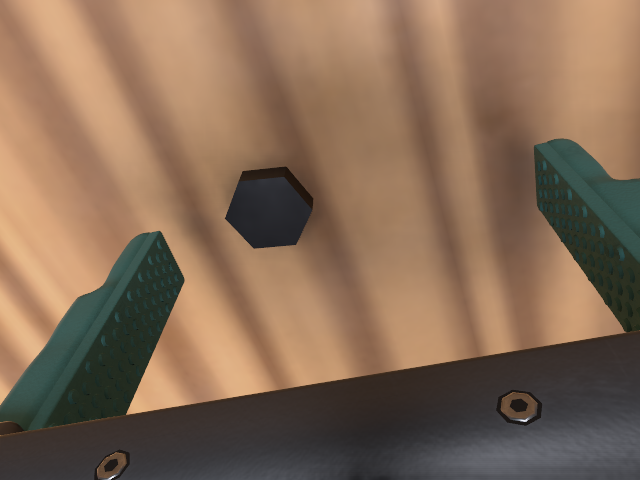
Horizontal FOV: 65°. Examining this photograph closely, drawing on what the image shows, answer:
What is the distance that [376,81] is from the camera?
0.165m

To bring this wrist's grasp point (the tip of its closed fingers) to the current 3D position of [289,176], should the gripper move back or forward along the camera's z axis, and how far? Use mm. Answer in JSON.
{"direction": "forward", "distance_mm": 26}

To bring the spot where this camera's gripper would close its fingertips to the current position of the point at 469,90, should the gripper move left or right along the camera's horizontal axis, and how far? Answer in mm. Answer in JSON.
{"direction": "right", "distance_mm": 42}

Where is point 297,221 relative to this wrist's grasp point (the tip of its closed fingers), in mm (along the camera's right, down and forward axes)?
(-15, 0, 30)

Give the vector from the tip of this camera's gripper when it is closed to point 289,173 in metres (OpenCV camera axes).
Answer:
(-0.018, -0.017, 0.028)

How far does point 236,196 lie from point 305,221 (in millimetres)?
26

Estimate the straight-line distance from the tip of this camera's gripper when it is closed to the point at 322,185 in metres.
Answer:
0.036

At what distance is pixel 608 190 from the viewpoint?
10.8 centimetres

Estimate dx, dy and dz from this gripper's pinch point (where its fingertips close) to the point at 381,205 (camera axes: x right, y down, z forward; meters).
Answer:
(0.016, -0.006, 0.036)

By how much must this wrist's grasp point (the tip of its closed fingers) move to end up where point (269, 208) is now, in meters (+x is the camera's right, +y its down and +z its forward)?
(-0.025, -0.005, 0.026)

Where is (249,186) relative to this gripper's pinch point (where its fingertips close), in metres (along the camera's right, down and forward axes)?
(-0.032, -0.012, 0.024)

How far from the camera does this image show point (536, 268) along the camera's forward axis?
201 millimetres

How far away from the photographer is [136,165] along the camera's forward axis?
0.602 feet

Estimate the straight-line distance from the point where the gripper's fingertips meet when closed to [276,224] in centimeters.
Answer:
3.8

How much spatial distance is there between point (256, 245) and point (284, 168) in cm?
3.1

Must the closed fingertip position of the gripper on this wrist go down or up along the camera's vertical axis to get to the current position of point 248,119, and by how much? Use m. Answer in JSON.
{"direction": "up", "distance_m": 0.035}

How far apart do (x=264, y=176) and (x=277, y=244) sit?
0.027m

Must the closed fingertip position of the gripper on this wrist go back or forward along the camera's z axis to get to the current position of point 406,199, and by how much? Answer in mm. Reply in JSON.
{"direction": "forward", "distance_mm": 35}

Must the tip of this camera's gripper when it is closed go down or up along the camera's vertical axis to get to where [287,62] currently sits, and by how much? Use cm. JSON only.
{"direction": "up", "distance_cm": 5.1}

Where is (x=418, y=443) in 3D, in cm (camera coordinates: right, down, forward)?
(1.1, 2.2, 5.6)
